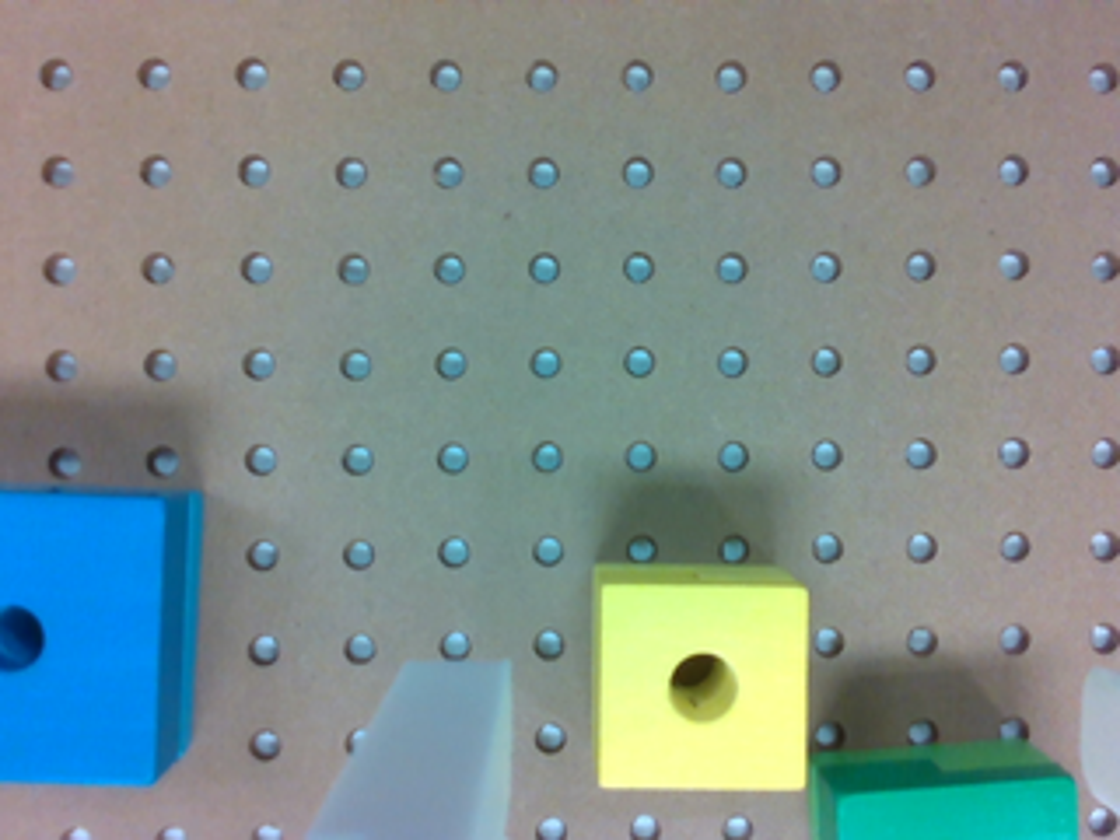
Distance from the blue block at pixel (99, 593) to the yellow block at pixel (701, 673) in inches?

5.8 inches

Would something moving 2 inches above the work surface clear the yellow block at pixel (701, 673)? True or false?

true

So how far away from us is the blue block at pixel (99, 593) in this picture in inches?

9.7 inches

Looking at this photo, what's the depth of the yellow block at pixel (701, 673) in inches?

10.9 inches

